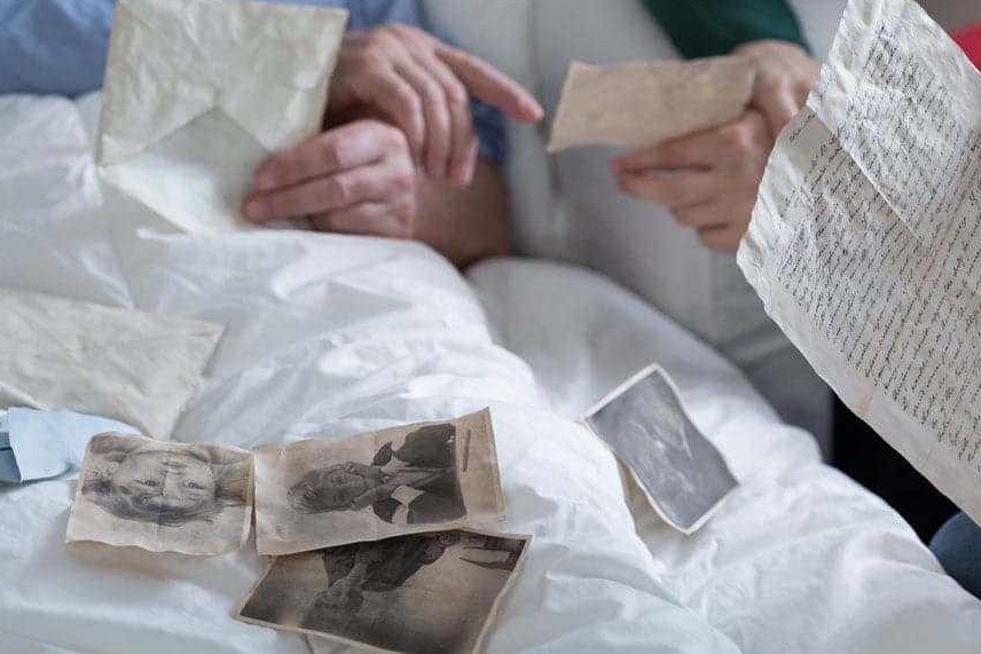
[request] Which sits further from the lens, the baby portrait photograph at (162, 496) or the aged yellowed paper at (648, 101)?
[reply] the aged yellowed paper
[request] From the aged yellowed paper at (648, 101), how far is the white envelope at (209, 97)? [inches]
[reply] 10.7 inches
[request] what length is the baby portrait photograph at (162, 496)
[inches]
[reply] 3.5 inches
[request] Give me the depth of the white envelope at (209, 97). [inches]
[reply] 43.5 inches
